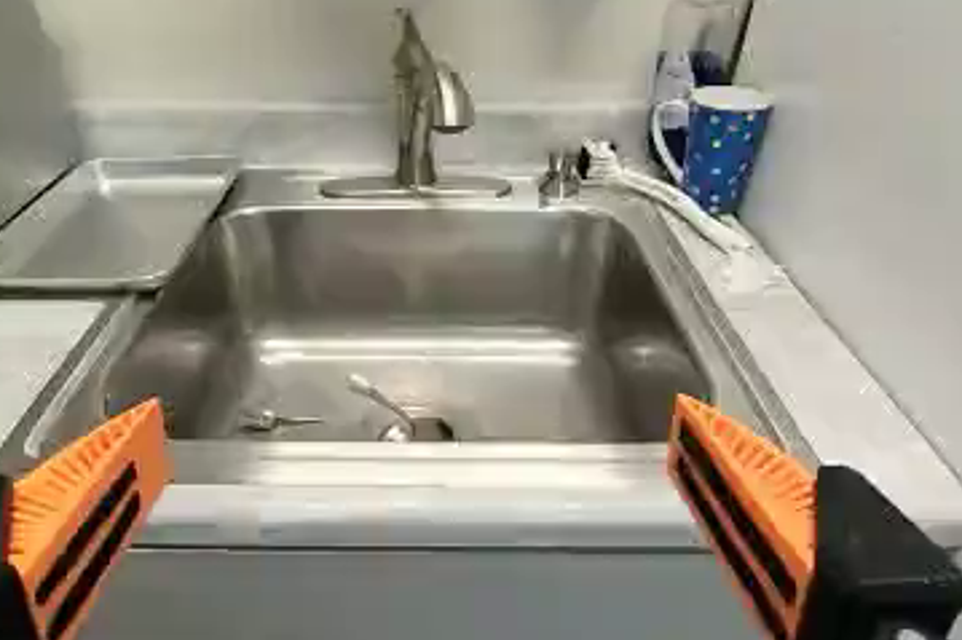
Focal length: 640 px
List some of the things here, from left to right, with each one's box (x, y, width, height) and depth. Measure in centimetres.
- stainless steel sink: [0, 171, 774, 308]; 89.9 cm
- metal faucet: [322, 8, 190, 190]; 62.8 cm
- white dish brush: [579, 139, 174, 115]; 86.1 cm
- blue polka dot mug: [681, 86, 91, 128]; 72.8 cm

